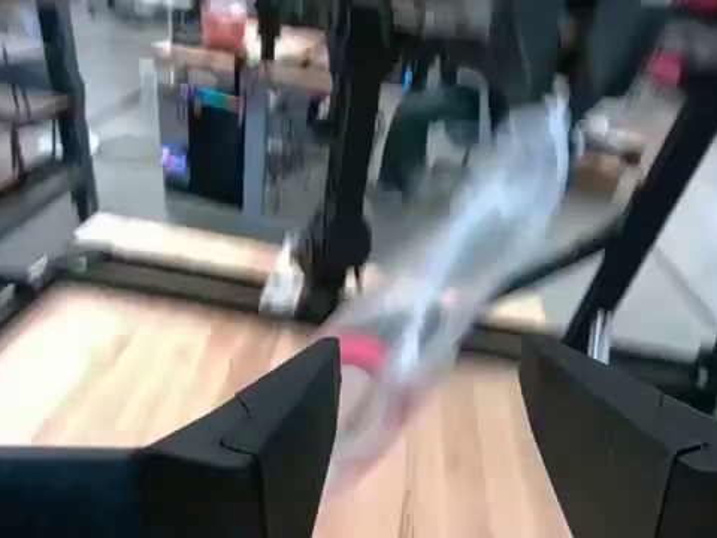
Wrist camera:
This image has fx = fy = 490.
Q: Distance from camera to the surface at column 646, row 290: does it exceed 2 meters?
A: yes
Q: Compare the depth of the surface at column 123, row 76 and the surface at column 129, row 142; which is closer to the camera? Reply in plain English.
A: Of the surface at column 129, row 142 and the surface at column 123, row 76, the one nearer the lens is the surface at column 129, row 142.
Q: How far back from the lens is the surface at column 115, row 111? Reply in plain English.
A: By my estimate, the surface at column 115, row 111 is 3.3 meters from the camera.
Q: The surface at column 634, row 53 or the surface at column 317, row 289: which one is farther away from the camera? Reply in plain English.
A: Ranking the surface at column 634, row 53 and the surface at column 317, row 289 by depth, the farther comes out as the surface at column 317, row 289.
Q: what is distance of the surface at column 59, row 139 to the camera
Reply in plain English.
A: The camera sees the surface at column 59, row 139 at a depth of 1.7 meters.
